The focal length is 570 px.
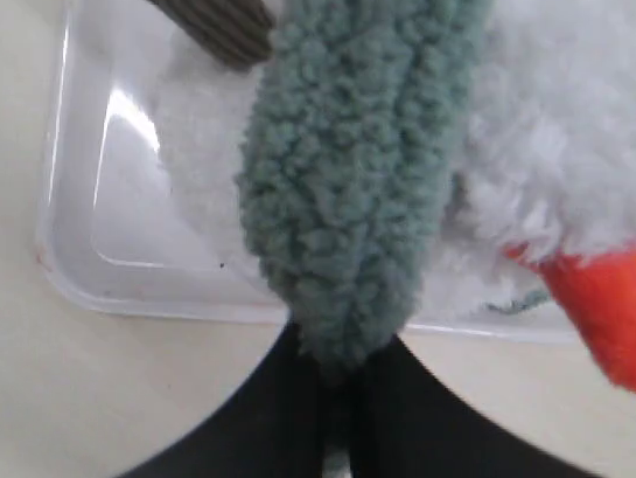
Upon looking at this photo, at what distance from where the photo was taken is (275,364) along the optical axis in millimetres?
91

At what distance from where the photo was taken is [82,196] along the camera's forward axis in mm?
237

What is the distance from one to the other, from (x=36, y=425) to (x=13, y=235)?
2.99 inches

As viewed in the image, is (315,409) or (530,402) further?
(530,402)

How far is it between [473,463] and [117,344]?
0.204m

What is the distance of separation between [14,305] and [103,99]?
0.090m

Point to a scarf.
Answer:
(354,153)

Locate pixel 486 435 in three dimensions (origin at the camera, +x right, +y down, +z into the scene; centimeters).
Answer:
(2.0, 2.3, 7.0)

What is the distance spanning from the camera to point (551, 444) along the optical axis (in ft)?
0.929

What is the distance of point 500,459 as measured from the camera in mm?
63

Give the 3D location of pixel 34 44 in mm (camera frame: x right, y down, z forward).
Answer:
(-116, -80, 234)

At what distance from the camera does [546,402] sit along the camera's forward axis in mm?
282

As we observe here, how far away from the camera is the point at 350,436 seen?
4.18 inches

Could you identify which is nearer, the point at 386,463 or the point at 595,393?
the point at 386,463

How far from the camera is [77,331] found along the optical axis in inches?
9.29

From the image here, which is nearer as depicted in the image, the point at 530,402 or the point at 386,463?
the point at 386,463

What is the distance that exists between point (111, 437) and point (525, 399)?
0.614 ft

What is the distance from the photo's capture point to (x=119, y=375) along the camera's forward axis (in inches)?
9.43
